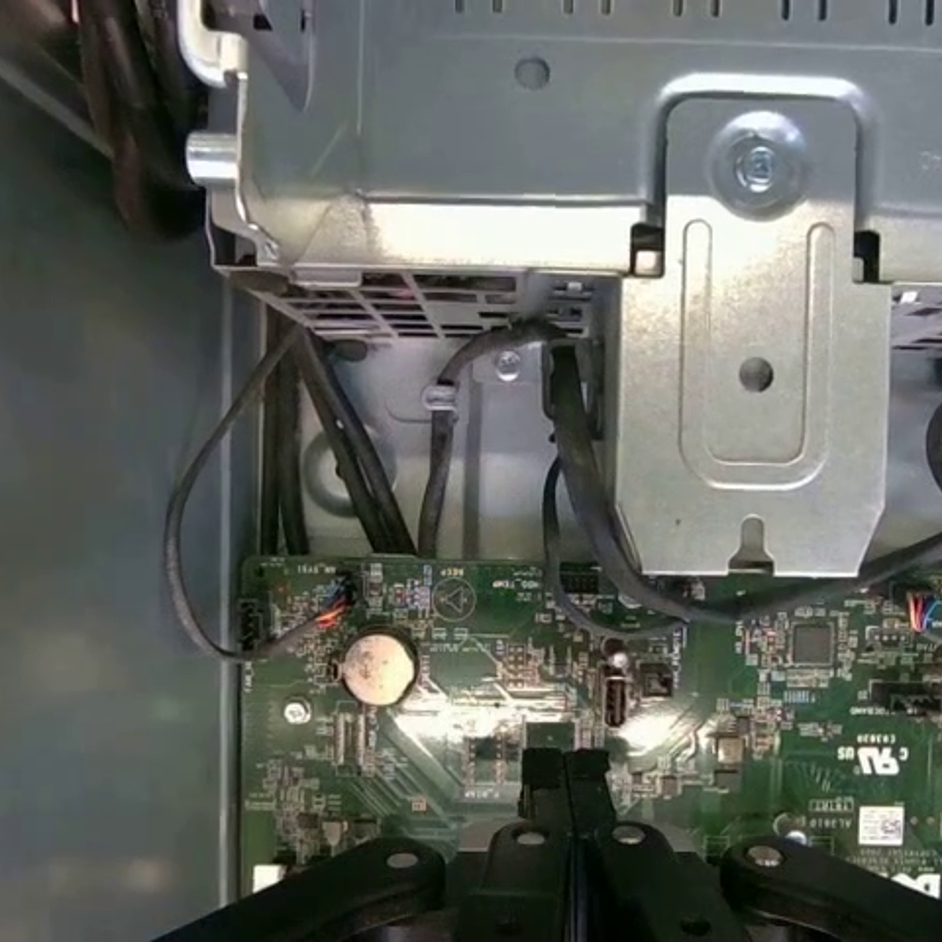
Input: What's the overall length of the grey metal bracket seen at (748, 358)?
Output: End to end, the grey metal bracket seen at (748, 358) spans about 7.9 centimetres.
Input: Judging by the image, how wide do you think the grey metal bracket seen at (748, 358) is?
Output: The grey metal bracket seen at (748, 358) has a width of 4.9 centimetres.
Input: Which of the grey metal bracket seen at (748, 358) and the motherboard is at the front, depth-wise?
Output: Looking at the grey metal bracket seen at (748, 358) and the motherboard, what sits nearer the lens is the grey metal bracket.
